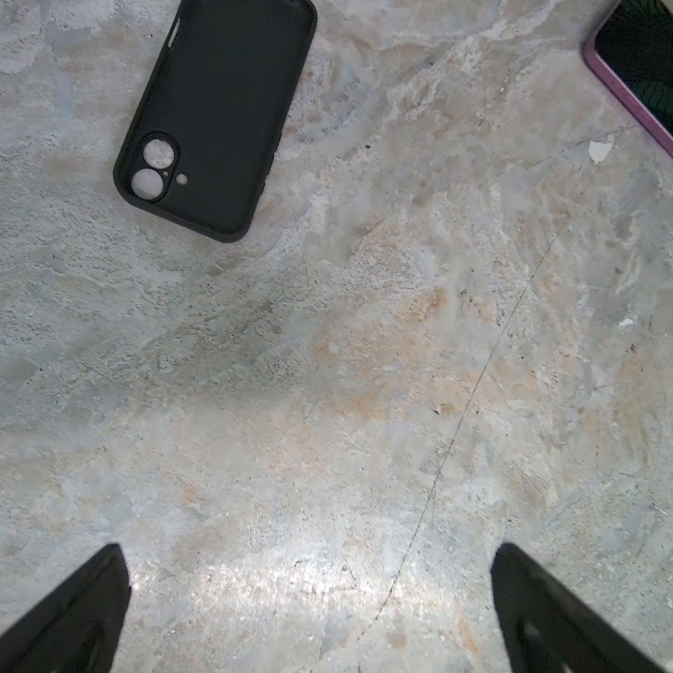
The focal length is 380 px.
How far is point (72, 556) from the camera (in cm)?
18.9
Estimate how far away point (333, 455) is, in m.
0.21
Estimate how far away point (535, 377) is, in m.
0.24
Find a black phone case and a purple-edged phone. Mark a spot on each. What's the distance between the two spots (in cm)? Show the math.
Black phone case: pixel (219, 92), depth: about 21.9 cm
Purple-edged phone: pixel (645, 57), depth: about 26.2 cm
Offset across the image: about 29.0 cm
Depth offset = 26.2 - 21.9 = 4.3 cm
Total distance = sqrt(offset across the image^2 + depth offset^2) = sqrt(29.0^2 + 4.3^2) = 29.3 cm
